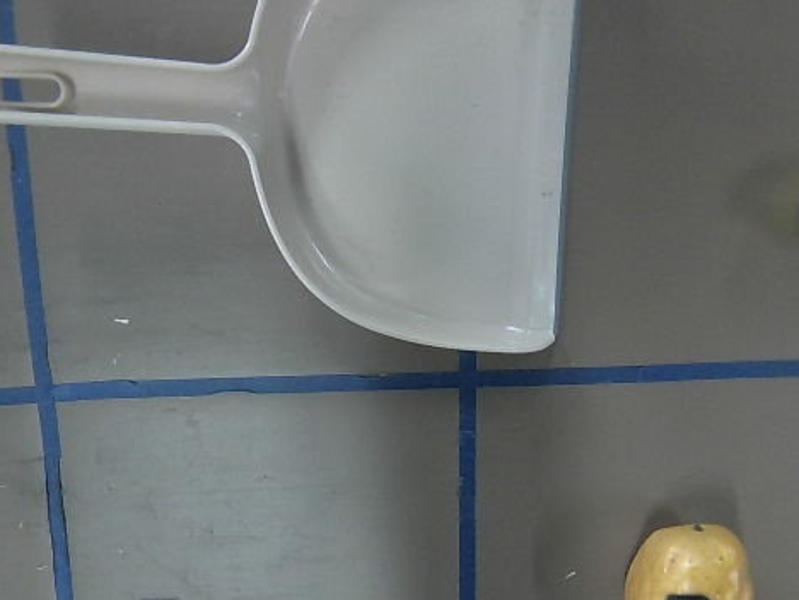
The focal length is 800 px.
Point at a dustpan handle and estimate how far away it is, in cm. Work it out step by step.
Pixel: (79, 89)
Edges: (94, 126), (99, 55)
Size in pixels = sqrt((99 - 94)**2 + (126 - 55)**2) = 71 px
True size ~ 3.0 cm
Distance from the camera = focal length * true size / size in pixels = 800 * 3.0 / 71 = 33.8 cm
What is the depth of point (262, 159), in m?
0.393
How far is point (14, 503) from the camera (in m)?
0.462
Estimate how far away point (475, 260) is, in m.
0.432
